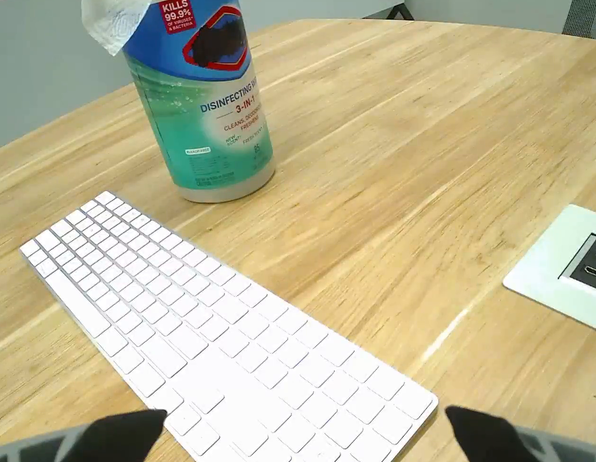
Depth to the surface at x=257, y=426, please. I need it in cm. Roughly 24.9 cm
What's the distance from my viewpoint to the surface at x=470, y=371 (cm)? Roughly 26.2 cm
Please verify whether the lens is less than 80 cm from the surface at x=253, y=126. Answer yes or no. Yes
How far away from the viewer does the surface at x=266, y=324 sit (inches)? Roughly 12.1 in
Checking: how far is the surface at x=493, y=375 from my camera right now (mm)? Roughly 257 mm
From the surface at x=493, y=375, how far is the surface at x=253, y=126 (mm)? Roughly 301 mm
